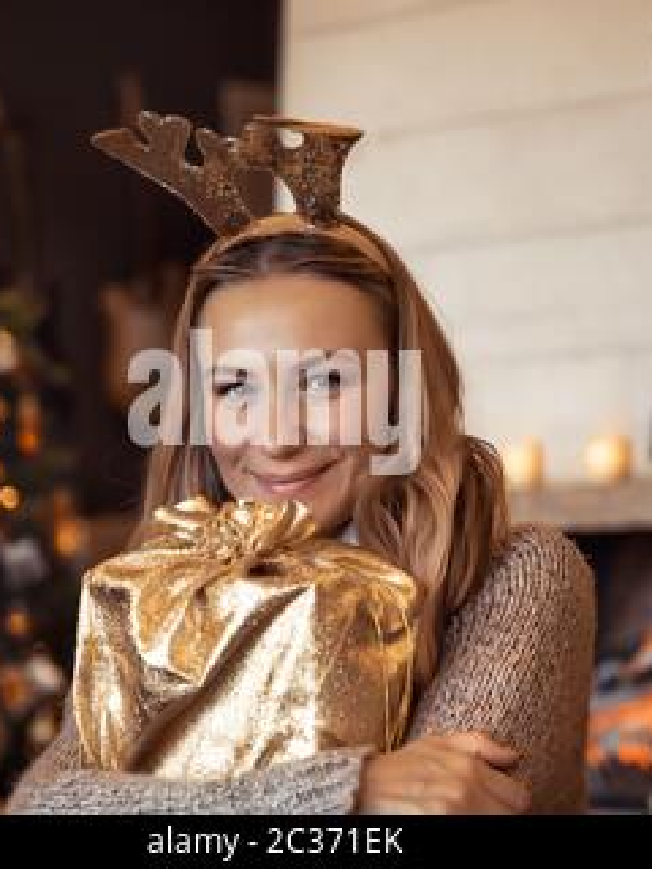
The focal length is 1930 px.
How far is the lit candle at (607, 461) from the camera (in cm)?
402.7
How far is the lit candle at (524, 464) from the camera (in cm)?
410.2
